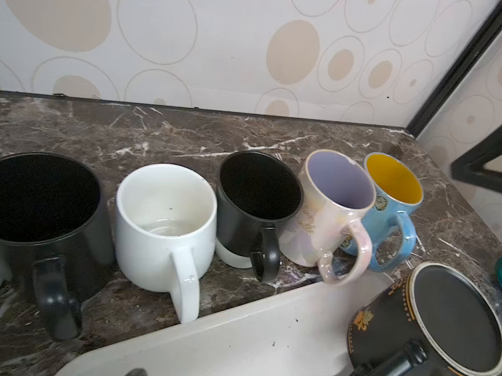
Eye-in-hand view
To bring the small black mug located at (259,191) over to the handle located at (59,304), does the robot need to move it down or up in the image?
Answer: down
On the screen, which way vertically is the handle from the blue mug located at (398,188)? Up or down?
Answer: down
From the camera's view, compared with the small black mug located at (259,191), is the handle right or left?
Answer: left
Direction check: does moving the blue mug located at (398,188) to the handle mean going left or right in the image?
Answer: left
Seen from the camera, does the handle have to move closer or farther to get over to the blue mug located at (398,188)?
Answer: farther
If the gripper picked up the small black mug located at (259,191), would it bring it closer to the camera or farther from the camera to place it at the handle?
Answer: closer
